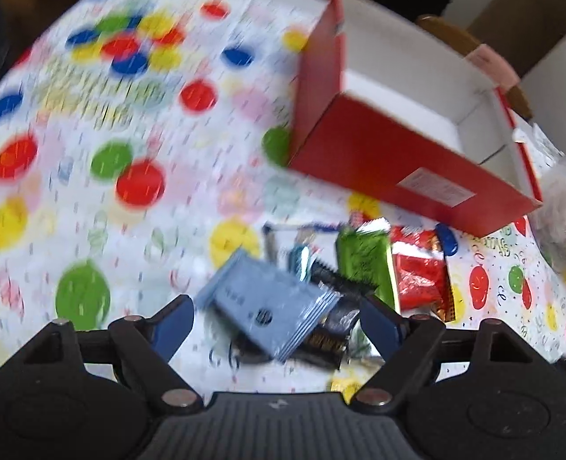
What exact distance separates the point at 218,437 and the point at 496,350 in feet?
0.269

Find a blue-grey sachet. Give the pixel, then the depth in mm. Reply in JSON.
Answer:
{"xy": [268, 303], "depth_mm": 222}

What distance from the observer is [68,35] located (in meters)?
0.287

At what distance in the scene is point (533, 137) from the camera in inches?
25.53

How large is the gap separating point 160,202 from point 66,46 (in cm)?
24.6

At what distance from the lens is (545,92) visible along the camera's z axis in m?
0.898

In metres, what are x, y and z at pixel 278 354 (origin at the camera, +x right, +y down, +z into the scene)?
(-0.003, 0.081, 0.204)

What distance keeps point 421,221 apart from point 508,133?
190 millimetres

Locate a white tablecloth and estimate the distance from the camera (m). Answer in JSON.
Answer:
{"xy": [73, 201], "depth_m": 0.229}

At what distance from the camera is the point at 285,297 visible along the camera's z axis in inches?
8.83

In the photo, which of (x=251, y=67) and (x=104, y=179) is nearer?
(x=104, y=179)

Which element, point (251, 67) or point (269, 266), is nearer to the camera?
point (269, 266)

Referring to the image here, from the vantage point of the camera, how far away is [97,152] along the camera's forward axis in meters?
0.251

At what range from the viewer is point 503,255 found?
39.4 centimetres

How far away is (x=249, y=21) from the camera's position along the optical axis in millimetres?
398

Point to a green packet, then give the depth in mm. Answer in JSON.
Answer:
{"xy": [363, 258], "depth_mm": 274}

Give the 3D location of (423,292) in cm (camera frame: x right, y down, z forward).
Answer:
(12.8, 5.8, 27.9)

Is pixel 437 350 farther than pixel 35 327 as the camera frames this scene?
No

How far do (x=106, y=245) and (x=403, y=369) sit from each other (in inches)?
8.94

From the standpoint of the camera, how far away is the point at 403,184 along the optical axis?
30.6 cm
